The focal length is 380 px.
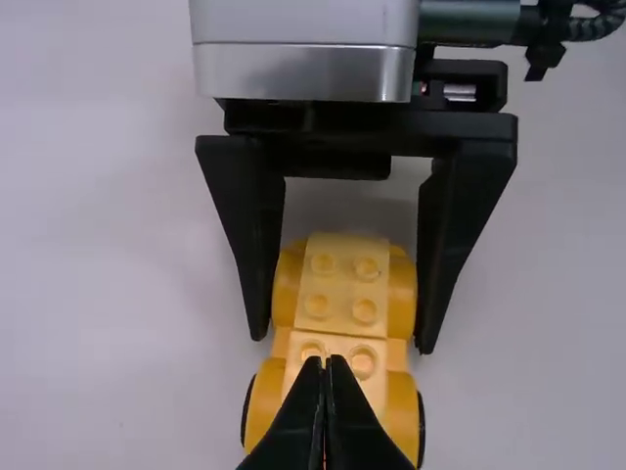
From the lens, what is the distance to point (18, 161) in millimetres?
228

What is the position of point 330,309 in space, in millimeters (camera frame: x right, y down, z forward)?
(3, 25, 134)

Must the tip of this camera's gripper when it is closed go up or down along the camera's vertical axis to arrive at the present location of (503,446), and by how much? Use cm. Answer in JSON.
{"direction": "down", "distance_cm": 4.5}

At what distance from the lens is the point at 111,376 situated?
162 millimetres

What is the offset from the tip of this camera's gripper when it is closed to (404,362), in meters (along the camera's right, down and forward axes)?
(0.030, 0.011, 0.045)

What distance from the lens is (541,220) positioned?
199 mm

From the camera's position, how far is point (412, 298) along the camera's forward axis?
144 millimetres

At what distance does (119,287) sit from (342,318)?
11.6 cm

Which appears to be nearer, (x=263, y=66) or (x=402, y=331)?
(x=263, y=66)

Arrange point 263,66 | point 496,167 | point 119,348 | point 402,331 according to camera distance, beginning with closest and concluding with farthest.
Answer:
point 263,66 < point 496,167 < point 402,331 < point 119,348

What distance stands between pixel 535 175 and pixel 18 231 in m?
0.28

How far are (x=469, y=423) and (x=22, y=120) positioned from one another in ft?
1.02

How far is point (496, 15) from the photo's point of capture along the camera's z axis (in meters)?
0.08

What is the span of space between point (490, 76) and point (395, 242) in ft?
0.29

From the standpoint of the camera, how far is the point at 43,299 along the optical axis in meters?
0.18

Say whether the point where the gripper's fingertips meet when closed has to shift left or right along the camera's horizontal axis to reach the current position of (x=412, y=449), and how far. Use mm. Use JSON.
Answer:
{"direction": "right", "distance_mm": 28}

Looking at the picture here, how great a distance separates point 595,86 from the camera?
254 mm

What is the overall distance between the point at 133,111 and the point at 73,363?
0.16 meters

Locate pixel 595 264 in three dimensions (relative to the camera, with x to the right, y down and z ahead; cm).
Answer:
(13.4, 1.3, 18.6)

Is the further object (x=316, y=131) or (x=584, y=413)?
(x=584, y=413)

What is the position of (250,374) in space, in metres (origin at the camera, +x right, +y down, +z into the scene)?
(-0.030, 0.057, 0.161)

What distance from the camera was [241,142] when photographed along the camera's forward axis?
12.7 cm

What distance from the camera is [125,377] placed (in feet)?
0.53

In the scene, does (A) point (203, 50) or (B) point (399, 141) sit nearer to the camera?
(A) point (203, 50)

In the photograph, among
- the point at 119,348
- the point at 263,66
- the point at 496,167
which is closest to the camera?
the point at 263,66

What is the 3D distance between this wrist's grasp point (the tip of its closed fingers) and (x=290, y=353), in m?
0.04

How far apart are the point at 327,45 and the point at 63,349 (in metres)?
0.17
